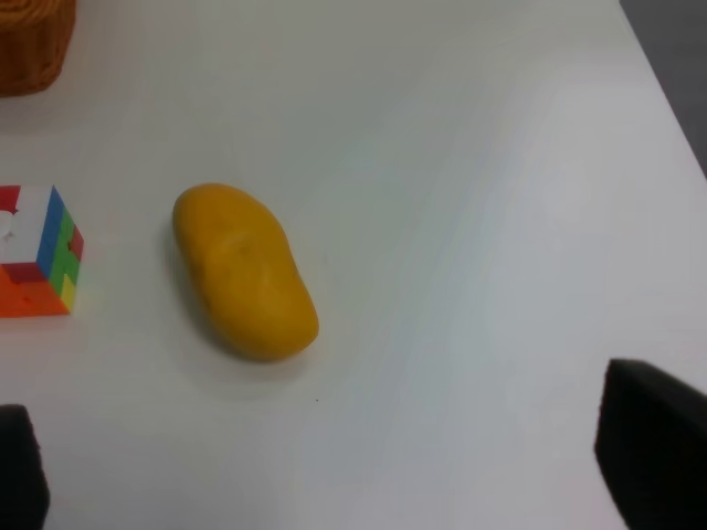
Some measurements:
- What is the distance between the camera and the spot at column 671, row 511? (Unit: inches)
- about 3.3 in
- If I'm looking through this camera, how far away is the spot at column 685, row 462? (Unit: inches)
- about 3.4 in
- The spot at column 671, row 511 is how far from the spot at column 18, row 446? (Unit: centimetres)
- about 8.8 cm
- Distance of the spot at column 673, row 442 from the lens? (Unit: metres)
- about 0.088 m
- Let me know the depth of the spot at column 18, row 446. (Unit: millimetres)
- about 96 mm
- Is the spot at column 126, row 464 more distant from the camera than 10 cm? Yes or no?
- yes
